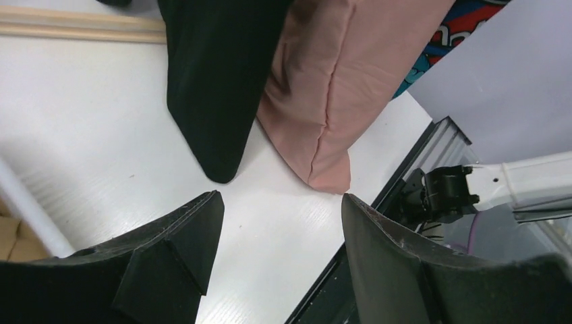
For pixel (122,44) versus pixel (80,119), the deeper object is pixel (122,44).
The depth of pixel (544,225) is 746 millimeters.
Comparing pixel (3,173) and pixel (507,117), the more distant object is pixel (507,117).
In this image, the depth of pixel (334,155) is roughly 423 millimeters.
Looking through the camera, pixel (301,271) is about 457 millimeters away.
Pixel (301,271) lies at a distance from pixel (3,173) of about 375 millimeters.
